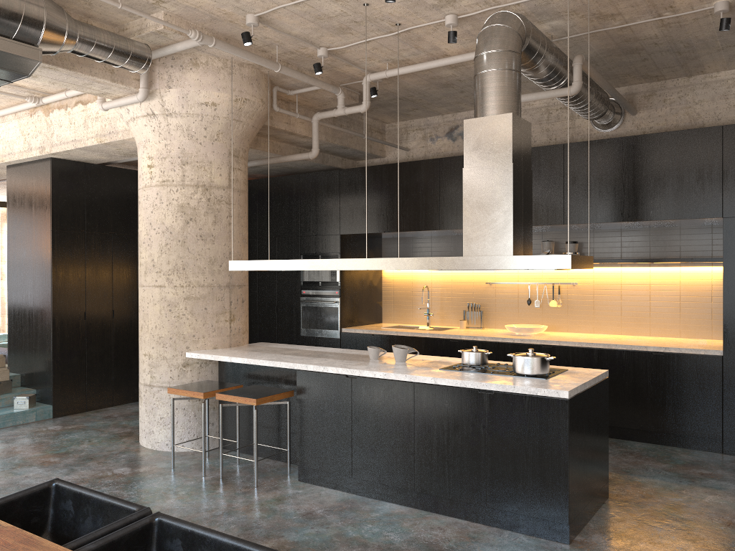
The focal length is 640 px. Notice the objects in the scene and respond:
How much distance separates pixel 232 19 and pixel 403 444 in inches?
146

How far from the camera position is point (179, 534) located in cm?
240

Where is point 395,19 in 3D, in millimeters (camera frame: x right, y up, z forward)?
(231, 2140, 5323)

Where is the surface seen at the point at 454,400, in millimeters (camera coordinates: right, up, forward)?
(593, -851, 4326)

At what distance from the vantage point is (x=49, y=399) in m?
7.39

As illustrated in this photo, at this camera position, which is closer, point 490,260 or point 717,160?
point 490,260

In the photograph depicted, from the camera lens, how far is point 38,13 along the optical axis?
4.22m

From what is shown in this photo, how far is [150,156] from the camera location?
6053mm

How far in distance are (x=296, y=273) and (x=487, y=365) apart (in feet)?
14.0

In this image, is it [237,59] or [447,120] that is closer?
[237,59]

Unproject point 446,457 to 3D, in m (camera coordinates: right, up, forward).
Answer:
(0.54, -1.25, 4.36)

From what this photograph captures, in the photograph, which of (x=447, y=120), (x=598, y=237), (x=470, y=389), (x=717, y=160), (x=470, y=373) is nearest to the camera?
(x=470, y=389)

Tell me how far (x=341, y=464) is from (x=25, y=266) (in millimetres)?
5053

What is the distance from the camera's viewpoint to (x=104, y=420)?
728 centimetres

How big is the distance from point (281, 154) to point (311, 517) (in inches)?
193

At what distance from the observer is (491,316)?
8189 mm

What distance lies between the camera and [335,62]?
6.40 m

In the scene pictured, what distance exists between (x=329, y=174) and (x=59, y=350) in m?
3.91

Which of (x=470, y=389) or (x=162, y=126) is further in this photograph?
(x=162, y=126)

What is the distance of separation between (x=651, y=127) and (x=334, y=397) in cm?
484

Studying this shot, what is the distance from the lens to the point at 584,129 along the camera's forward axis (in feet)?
24.7

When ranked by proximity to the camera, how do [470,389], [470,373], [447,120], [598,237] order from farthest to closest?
1. [447,120]
2. [598,237]
3. [470,373]
4. [470,389]

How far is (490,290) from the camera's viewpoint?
323 inches
